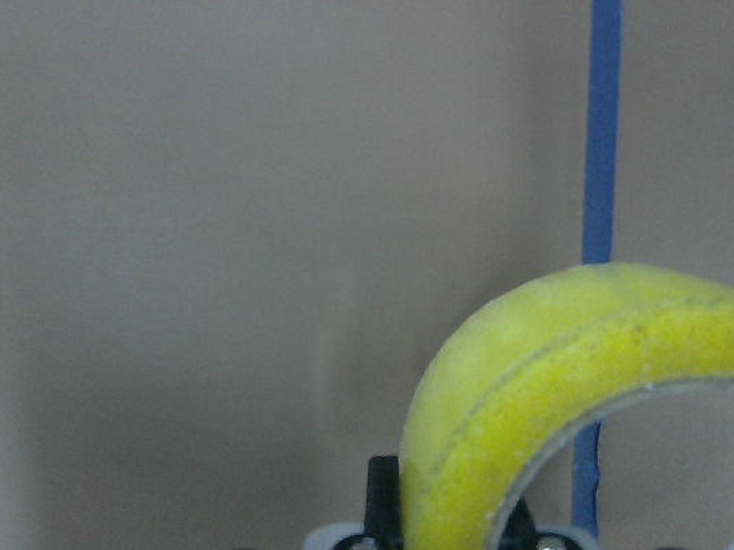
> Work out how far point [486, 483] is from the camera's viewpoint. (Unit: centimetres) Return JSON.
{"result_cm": 11.6}
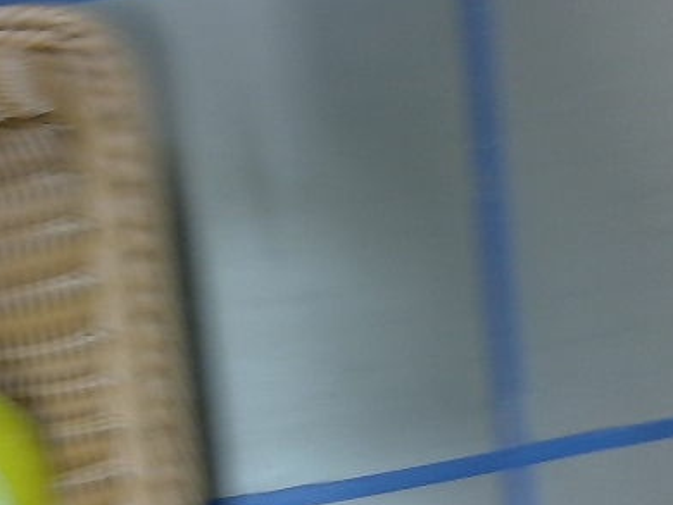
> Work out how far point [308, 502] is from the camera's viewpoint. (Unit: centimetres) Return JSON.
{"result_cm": 34.7}
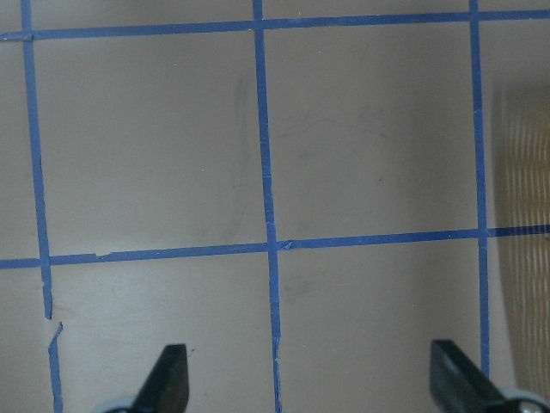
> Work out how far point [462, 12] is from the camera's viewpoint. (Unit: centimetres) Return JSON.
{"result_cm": 43.4}
